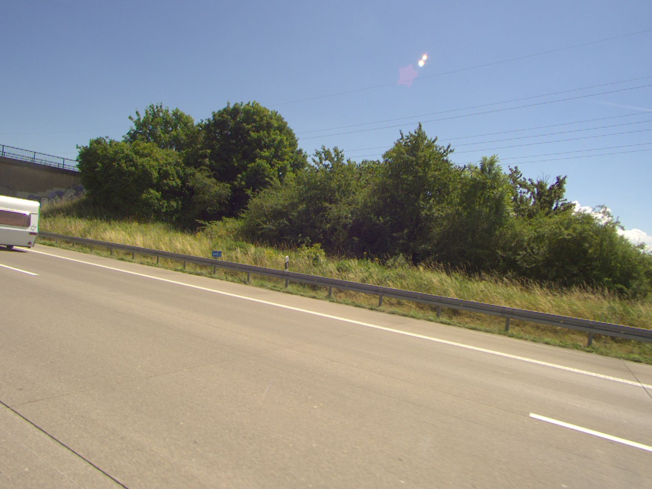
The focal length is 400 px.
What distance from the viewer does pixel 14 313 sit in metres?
6.23

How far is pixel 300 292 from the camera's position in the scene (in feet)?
56.3

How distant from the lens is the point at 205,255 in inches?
872

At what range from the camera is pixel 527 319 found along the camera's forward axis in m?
11.3

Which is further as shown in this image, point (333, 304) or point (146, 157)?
point (146, 157)

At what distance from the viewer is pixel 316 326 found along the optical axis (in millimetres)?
8633

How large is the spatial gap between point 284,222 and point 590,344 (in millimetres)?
18029

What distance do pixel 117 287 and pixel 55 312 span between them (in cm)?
413

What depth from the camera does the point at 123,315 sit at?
710cm

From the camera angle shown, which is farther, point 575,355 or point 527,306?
point 527,306

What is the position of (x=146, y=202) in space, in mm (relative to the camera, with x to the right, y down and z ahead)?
(-16384, -3712, 36705)

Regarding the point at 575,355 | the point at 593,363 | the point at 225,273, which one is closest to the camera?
the point at 593,363

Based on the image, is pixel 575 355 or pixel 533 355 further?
pixel 575 355

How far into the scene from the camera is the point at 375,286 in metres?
16.7

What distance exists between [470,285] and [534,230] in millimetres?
6261

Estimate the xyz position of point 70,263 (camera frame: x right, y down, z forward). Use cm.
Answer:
(-983, 71, 1534)

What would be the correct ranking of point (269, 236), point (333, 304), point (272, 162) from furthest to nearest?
1. point (272, 162)
2. point (269, 236)
3. point (333, 304)

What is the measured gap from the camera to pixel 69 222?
30.4 metres

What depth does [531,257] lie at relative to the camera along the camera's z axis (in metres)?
18.7

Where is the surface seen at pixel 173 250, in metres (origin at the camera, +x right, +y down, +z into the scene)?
(-8.96, 0.34, 23.61)

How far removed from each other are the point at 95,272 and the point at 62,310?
7280 mm

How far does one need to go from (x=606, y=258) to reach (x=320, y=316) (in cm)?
1357

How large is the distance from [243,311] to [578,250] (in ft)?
52.5
